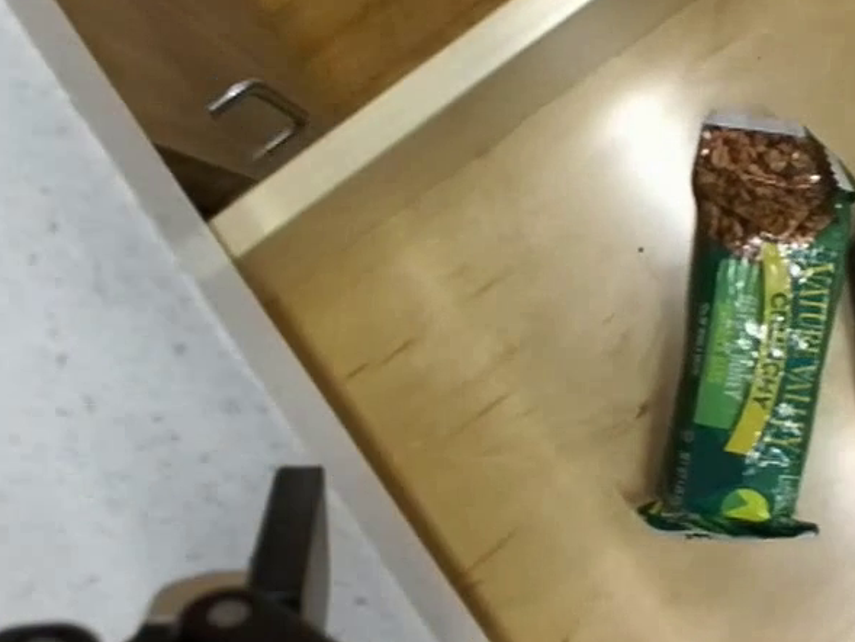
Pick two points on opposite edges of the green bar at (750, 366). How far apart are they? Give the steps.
True span ≈ 13.1 cm
Endpoints: (724, 535), (788, 124)
Span in the image = √((788 − 724)² + (535 − 124)²) = 416 px
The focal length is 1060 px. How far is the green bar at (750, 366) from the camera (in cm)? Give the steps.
Distance from the camera = focal length × true span / span in the image = 1060 × 13.1 / 416 = 33.4 cm
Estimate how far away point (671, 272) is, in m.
0.355
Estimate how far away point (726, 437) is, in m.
0.332
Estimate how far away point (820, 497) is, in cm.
35.3
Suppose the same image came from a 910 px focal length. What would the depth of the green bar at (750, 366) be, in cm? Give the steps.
Distance from the camera = focal length × true span / span in the image = 910 × 13.1 / 416 = 28.7 cm
